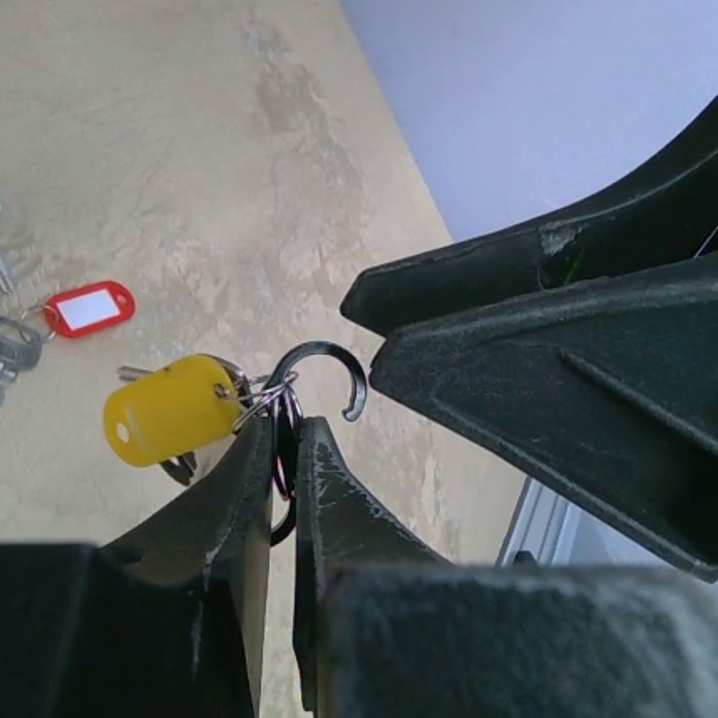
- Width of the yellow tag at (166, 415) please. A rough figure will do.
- 2 centimetres
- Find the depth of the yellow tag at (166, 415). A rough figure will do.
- 16 centimetres
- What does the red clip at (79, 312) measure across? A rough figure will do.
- 2 centimetres
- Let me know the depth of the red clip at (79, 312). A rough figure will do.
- 30 centimetres
